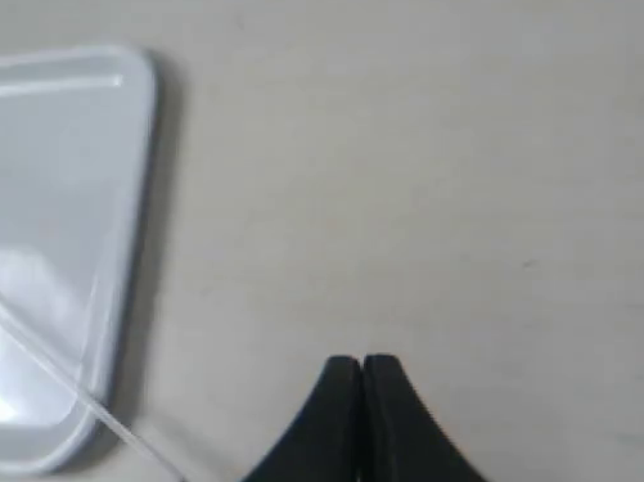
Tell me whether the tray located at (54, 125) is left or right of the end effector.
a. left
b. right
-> a.
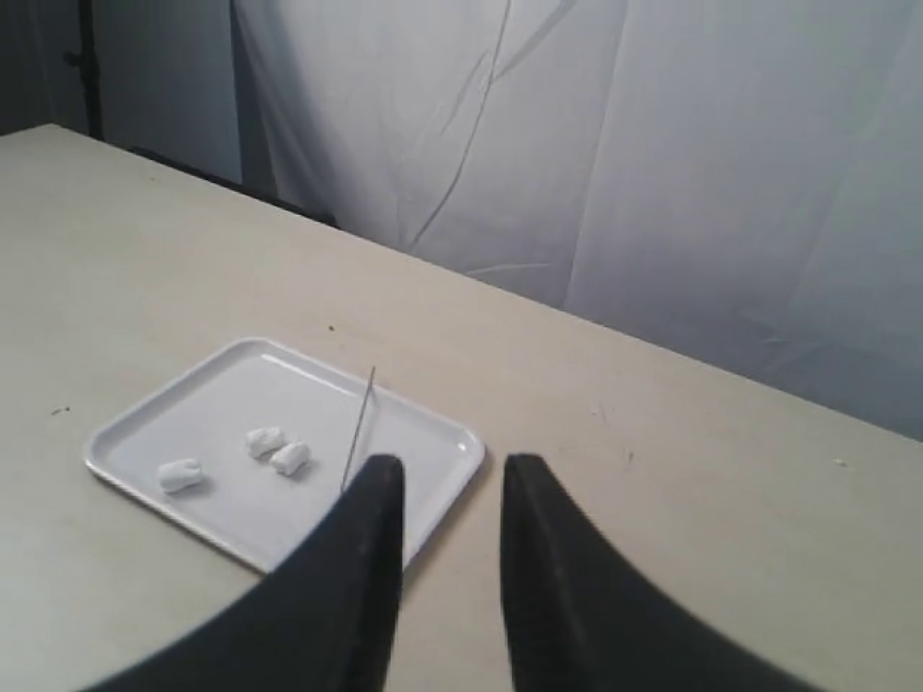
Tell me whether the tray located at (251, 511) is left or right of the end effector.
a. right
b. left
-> b.
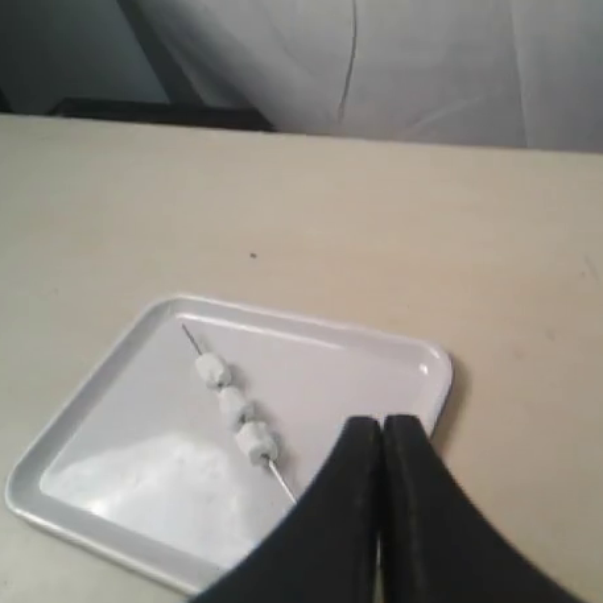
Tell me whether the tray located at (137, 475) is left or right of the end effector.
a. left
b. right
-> a.
